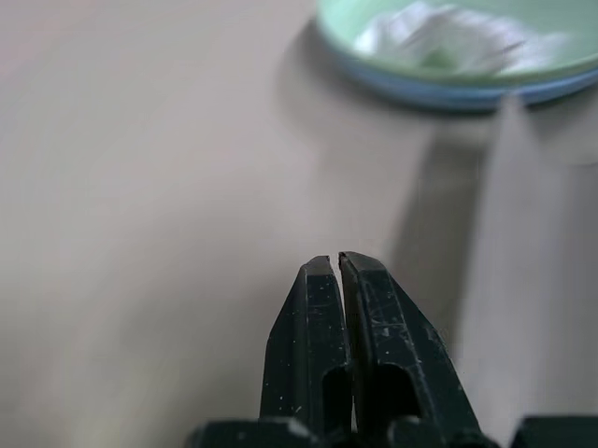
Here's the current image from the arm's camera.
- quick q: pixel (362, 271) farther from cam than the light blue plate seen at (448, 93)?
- No
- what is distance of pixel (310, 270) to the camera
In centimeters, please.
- I'd say 8.0 cm.
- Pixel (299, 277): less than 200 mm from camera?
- Yes
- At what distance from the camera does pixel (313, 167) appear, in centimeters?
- I'd say 20.2 cm.
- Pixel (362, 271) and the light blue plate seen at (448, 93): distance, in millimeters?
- Straight line: 146 mm.
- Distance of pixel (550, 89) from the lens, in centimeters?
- Looks like 17.6 cm.
